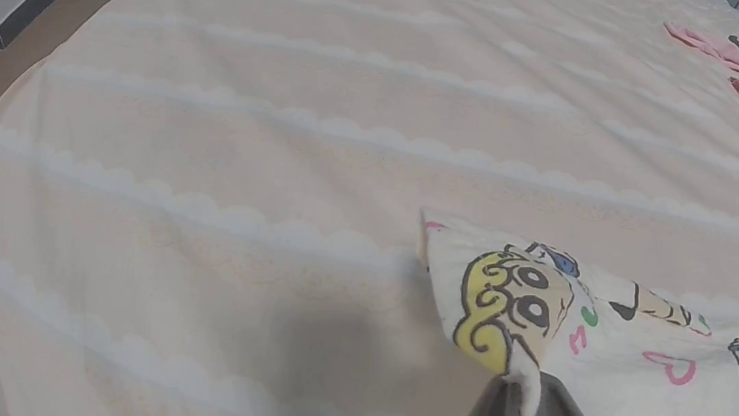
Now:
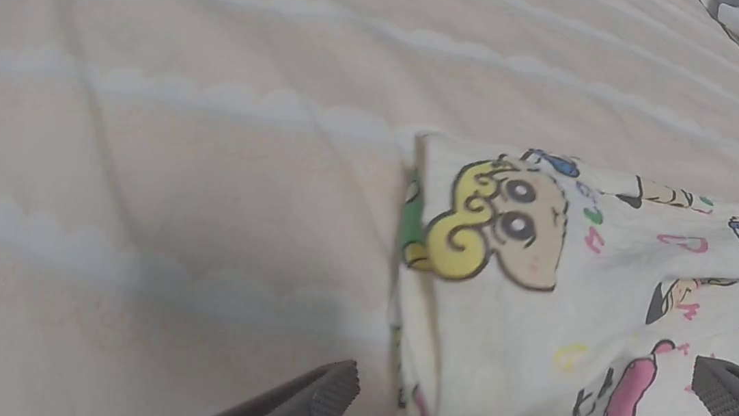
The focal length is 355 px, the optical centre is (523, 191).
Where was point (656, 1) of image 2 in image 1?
[714, 161]
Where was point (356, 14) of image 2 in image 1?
[276, 400]
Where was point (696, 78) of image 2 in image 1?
out of view
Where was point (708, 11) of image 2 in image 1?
out of view
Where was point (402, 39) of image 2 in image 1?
out of view
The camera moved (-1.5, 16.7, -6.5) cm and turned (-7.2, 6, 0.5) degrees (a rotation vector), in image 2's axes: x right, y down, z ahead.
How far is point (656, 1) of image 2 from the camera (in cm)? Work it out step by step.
Same point in image 1: (714, 161)
Lens distortion: too large to triangulate
Depth ≈ 39.9 cm
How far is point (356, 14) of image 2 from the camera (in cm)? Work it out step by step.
Same point in image 1: (276, 400)
Lens distortion: too large to triangulate
Depth ≈ 17.3 cm
